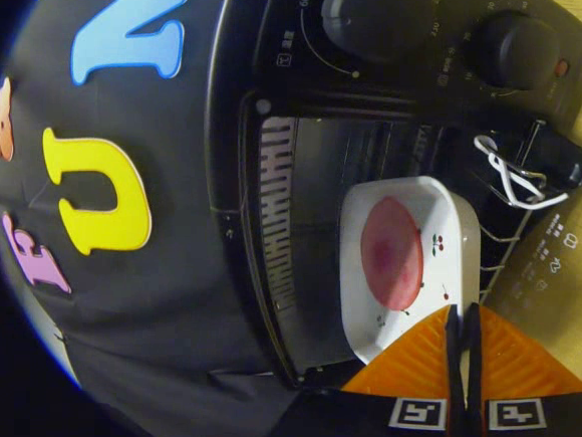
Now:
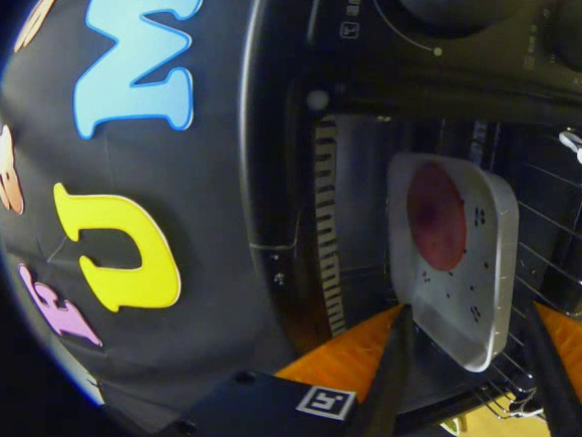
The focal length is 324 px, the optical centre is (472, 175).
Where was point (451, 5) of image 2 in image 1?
[355, 48]
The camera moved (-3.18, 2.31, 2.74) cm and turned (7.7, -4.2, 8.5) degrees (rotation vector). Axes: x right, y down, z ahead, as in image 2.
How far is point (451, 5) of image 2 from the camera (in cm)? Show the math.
In image 1: (355, 48)
Lens distortion: too large to triangulate
Depth by eye: about 7.6 cm
